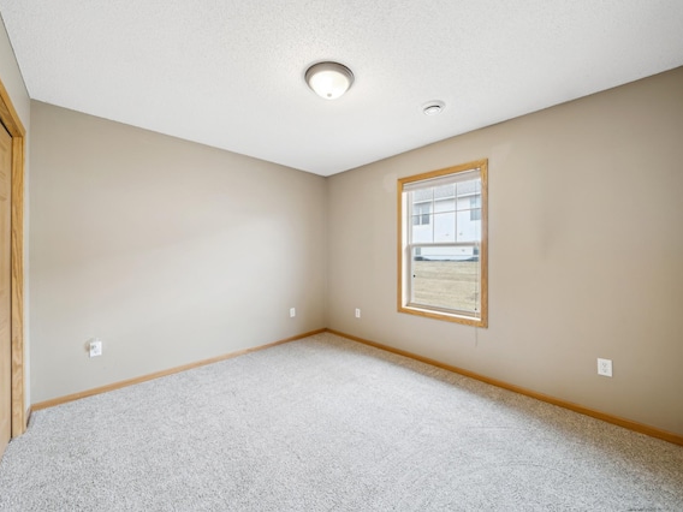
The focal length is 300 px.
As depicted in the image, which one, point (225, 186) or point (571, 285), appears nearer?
point (571, 285)

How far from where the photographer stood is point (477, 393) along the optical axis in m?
2.52

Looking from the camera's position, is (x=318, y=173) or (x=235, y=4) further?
(x=318, y=173)

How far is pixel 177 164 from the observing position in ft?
9.80

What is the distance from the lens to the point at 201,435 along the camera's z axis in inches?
77.6

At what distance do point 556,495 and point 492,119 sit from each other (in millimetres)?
2619

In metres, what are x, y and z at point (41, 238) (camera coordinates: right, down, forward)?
(-2.30, -0.13, 2.30)

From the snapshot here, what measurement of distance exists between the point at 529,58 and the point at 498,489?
2407 millimetres

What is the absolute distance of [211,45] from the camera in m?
1.67

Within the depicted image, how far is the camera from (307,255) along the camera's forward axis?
420cm

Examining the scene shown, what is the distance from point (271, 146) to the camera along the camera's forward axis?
321 cm

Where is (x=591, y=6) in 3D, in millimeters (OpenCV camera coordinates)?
(1185, -1185, 1405)

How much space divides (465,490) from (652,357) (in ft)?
5.12

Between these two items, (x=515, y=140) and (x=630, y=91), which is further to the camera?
(x=515, y=140)

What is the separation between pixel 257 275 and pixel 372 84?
247 centimetres

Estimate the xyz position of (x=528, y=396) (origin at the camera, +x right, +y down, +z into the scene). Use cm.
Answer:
(155, 116, 245)

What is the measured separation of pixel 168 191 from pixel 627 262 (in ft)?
12.6

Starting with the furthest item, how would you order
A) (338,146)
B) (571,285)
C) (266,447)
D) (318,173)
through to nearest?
(318,173), (338,146), (571,285), (266,447)

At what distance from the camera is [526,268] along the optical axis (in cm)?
250

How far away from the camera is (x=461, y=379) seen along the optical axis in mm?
2805

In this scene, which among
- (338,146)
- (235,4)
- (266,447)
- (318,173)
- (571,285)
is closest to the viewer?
(235,4)

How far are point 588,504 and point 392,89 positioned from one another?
2609mm

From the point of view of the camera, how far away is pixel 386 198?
361 centimetres
